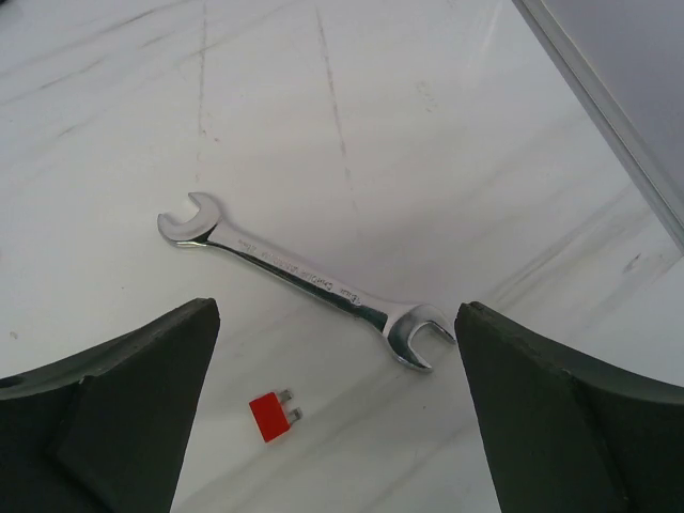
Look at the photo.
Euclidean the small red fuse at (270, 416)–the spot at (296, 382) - 2 cm
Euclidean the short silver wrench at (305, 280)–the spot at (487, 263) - 10 cm
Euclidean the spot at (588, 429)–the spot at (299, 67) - 30 cm
